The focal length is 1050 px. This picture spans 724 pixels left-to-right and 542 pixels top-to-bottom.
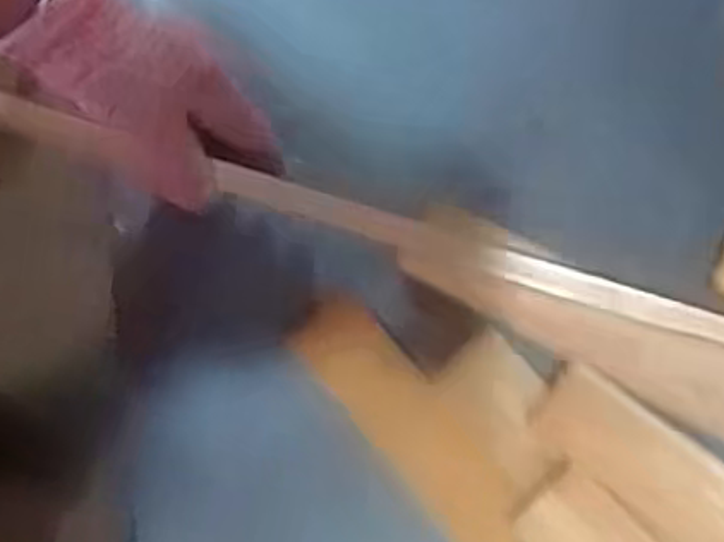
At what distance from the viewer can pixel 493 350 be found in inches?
23.54

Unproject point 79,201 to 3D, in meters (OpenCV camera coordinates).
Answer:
(-0.412, -0.102, 1.538)

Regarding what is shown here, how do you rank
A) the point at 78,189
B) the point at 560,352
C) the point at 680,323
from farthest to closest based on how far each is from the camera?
the point at 78,189 → the point at 560,352 → the point at 680,323

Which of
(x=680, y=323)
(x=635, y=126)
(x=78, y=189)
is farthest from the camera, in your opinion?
(x=78, y=189)

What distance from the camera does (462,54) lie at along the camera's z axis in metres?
0.698

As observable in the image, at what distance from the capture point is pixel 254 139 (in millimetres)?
572

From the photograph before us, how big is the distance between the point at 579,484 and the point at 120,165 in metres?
0.304

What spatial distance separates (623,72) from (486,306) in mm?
192

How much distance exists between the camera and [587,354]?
1.933 feet

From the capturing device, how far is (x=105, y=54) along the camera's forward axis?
0.536m

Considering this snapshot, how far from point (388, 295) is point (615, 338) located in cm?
13.2

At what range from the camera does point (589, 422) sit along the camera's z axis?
1.861 ft

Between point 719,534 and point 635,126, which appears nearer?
point 719,534

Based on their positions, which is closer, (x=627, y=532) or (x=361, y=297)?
(x=627, y=532)

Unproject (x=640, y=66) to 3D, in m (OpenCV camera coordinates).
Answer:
(0.182, -0.134, 0.678)

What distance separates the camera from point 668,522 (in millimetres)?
549

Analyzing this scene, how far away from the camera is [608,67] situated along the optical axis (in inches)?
26.86

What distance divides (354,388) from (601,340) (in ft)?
0.465

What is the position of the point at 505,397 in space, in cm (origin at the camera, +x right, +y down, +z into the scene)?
(7.9, 7.0, 58.4)

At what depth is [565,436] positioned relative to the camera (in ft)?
1.864

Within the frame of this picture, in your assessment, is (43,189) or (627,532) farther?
(43,189)

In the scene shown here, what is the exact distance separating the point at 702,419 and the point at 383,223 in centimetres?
20.3

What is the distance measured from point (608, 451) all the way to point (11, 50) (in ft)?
1.244
